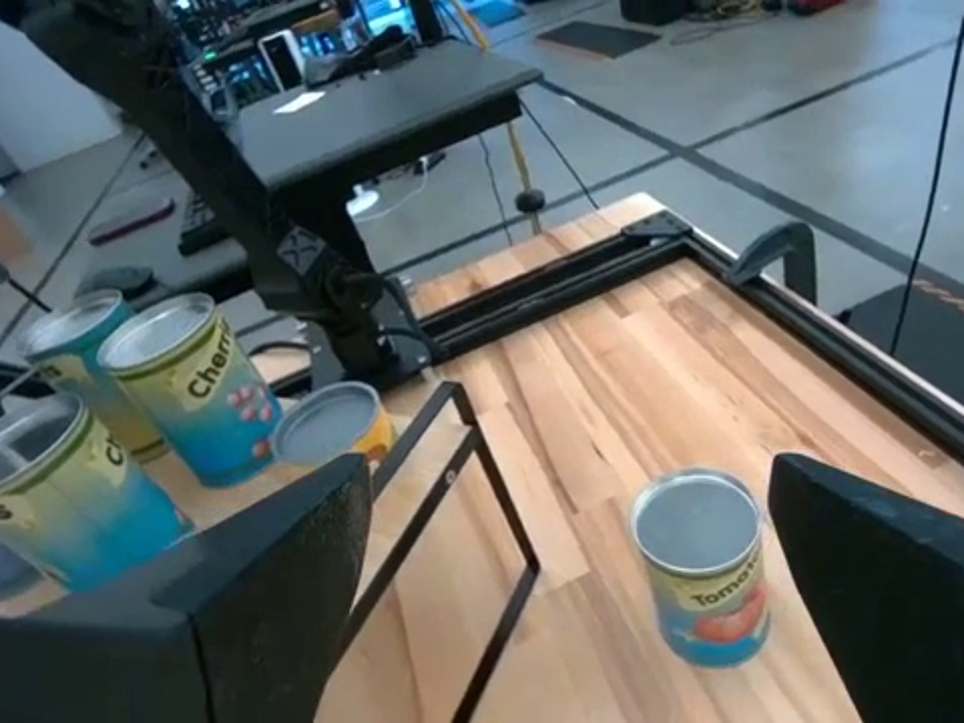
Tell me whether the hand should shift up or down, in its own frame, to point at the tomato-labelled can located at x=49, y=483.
Move the gripper down.
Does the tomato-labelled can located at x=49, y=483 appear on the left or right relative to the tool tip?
Left, I think.
